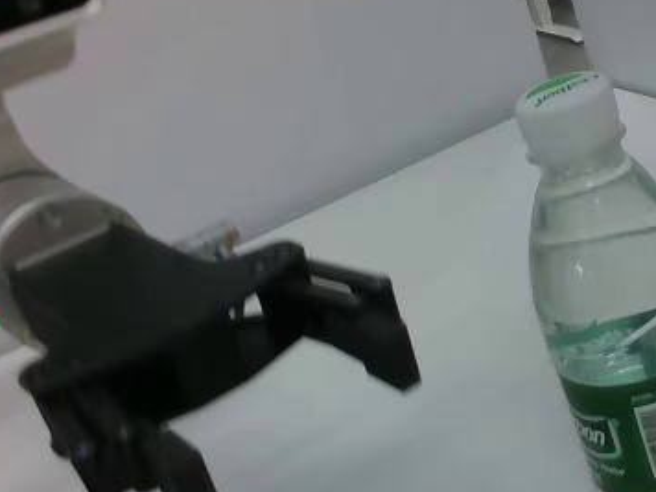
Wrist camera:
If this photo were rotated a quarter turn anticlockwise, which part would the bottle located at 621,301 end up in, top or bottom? top
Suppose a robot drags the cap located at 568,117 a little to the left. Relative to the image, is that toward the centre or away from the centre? toward the centre
